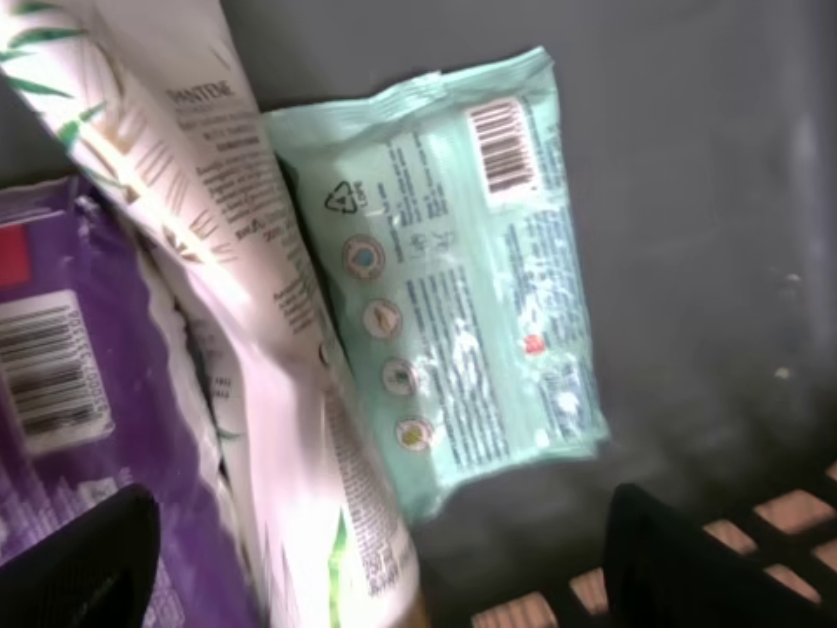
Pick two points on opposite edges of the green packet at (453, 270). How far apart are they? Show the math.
Real size ≈ 12.3 cm
Edge pixels: (407, 83), (502, 467)
Size in pixels = √((502 - 407)² + (467 - 83)²) = 396 px
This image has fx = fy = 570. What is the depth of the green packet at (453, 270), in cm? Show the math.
Distance from the camera = focal length × real size / size in pixels = 570 × 12.3 / 396 = 17.7 cm
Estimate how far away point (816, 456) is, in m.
0.20
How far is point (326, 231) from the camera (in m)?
0.17
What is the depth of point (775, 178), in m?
0.19
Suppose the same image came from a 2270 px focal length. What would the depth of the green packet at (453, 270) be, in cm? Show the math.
Distance from the camera = focal length × real size / size in pixels = 2270 × 12.3 / 396 = 70.5 cm
